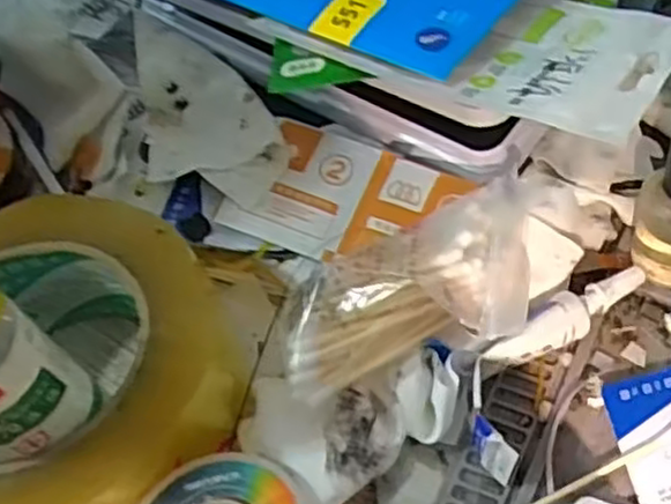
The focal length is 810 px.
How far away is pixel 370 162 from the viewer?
0.328 meters

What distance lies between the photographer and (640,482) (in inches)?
9.90

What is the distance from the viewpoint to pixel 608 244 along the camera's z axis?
30.5cm

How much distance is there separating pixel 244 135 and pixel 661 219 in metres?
0.172

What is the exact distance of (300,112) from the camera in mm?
348

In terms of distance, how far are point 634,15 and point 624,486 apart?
17.2 centimetres

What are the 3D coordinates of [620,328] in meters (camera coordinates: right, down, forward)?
(0.106, 0.028, 0.287)

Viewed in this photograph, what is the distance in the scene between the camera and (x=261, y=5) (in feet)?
1.077

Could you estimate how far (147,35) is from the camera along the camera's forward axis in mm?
377

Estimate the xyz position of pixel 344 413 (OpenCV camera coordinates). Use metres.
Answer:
(0.004, 0.055, 0.275)

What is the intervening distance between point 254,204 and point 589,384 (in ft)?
0.483

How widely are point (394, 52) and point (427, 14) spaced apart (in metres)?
0.022

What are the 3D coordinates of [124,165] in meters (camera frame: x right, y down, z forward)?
(-0.084, -0.034, 0.366)

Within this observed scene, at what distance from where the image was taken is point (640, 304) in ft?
0.953

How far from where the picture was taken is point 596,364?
0.917 feet

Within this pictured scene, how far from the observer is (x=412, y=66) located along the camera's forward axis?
287 millimetres
